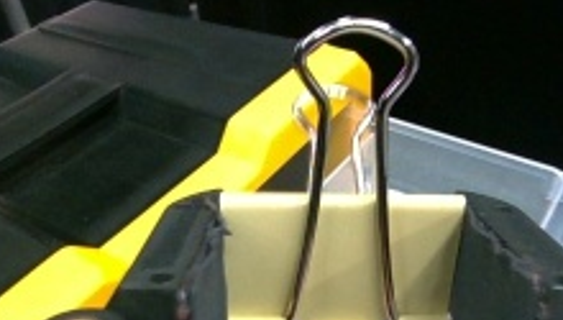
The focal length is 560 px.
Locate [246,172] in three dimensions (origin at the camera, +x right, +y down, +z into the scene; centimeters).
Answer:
(-1.1, 0.4, 17.1)

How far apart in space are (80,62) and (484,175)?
157mm

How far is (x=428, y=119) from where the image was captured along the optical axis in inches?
61.45

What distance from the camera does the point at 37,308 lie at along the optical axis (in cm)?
12.3

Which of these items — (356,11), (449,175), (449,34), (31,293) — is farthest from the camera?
(356,11)

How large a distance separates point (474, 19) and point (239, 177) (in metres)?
1.303

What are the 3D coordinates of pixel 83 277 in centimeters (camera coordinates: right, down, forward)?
(-4.7, 2.8, 13.0)

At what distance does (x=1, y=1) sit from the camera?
1309 millimetres

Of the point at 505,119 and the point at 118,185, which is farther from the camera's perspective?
the point at 505,119

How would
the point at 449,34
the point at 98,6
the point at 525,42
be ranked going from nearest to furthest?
the point at 98,6 < the point at 525,42 < the point at 449,34

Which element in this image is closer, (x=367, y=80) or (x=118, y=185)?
(x=118, y=185)

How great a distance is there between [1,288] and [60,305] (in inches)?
0.61

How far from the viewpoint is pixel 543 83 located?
1.316 m

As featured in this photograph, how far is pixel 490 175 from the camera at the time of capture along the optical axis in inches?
7.45

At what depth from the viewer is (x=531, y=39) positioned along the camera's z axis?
1.283 meters

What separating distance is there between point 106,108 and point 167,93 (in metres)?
0.023

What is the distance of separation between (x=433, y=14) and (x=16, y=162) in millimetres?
1348

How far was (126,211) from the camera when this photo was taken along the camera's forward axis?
6.14 inches

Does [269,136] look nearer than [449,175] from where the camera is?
Yes

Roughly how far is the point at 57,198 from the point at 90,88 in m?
0.055

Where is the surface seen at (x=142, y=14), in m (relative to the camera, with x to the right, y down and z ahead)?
(-0.061, -0.064, 0.253)

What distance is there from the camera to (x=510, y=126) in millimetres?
1423

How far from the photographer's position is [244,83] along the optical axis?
0.196 m
